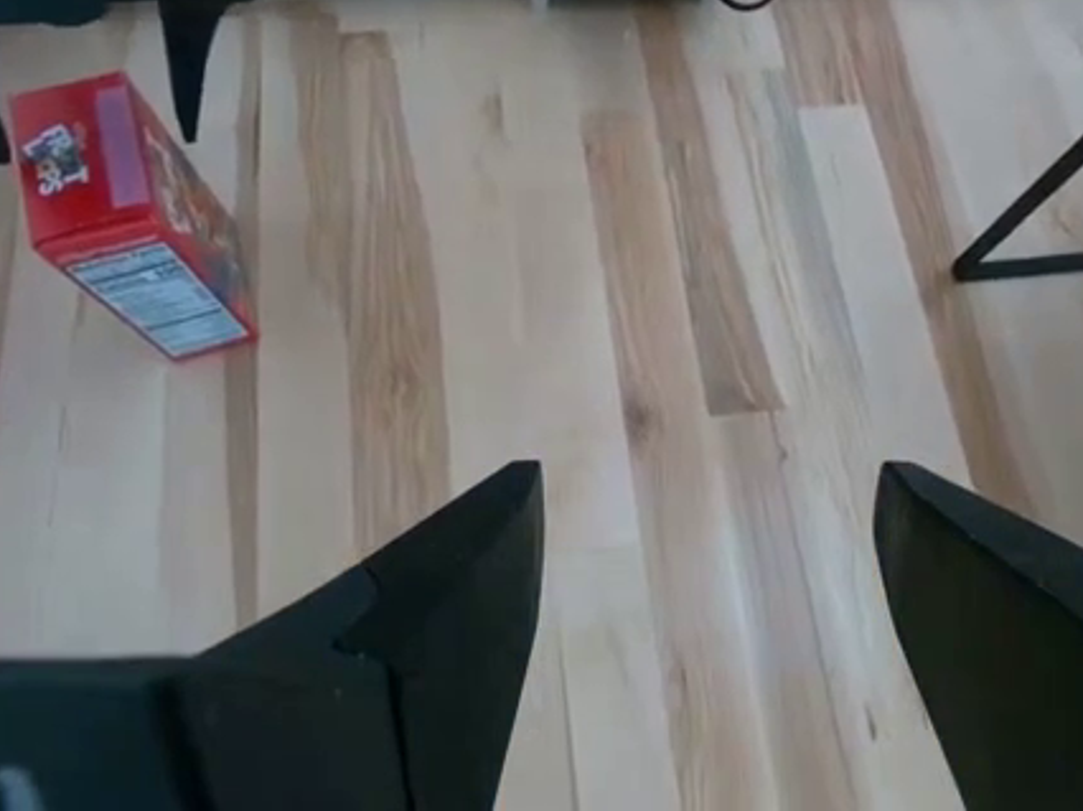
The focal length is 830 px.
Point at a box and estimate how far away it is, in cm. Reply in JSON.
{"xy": [133, 230], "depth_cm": 30.4}
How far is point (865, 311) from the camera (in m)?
0.457
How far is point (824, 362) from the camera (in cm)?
44.4
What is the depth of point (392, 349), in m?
0.421
